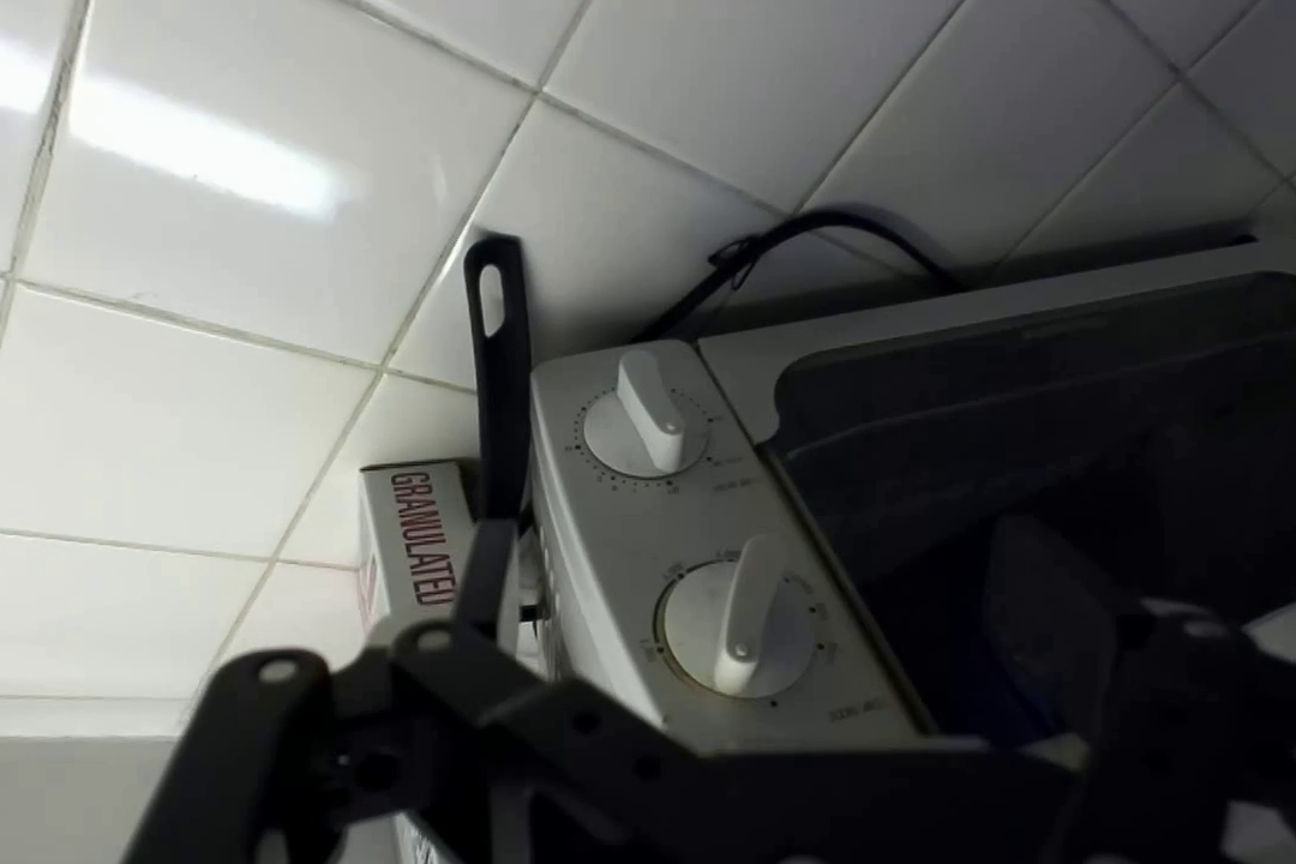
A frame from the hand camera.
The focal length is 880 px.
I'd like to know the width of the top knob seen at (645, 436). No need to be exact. 31 millimeters
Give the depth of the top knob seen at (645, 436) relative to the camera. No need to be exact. 282 millimeters
